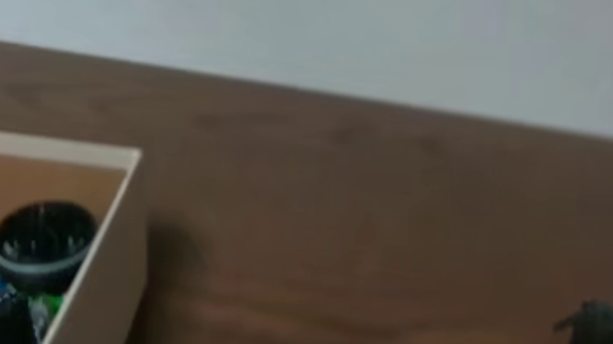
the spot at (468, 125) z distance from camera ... 0.621 m
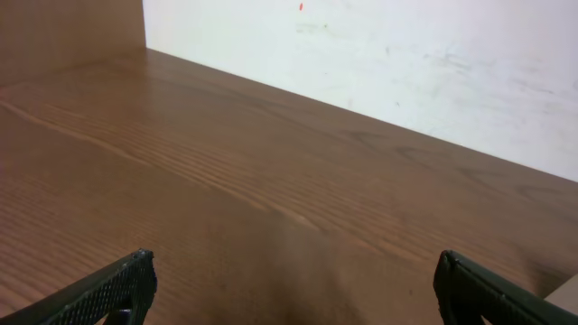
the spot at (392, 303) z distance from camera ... 0.276 m
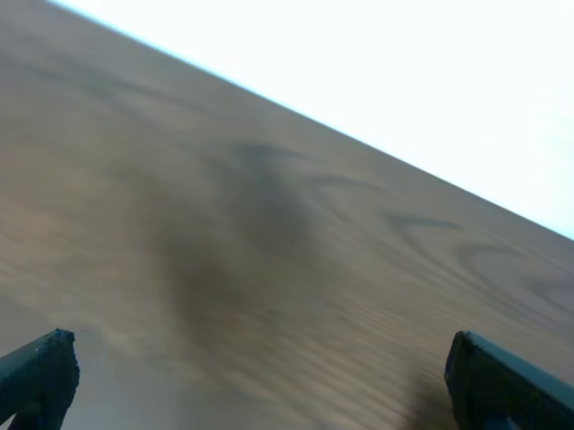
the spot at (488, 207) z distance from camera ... 0.551 m
